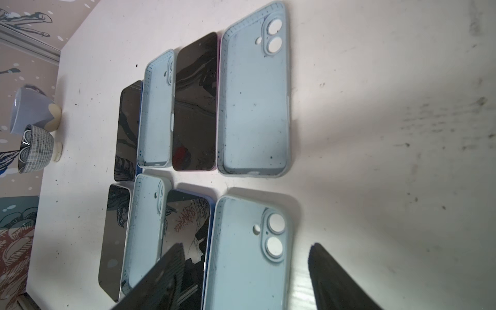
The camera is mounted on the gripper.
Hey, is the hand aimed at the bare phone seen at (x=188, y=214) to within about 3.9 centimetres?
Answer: nope
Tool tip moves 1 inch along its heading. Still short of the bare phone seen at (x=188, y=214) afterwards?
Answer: yep
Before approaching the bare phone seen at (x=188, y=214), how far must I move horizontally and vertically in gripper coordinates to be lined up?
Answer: left 6.2 centimetres, then down 5.5 centimetres
